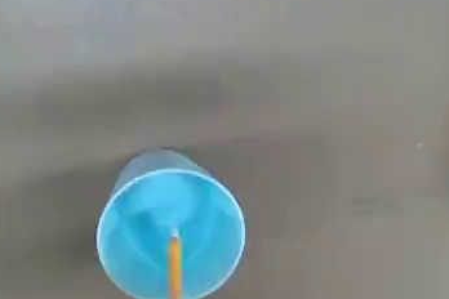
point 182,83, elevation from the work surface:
0.0 in
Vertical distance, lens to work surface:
12.4 in
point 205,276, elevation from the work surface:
2.8 in
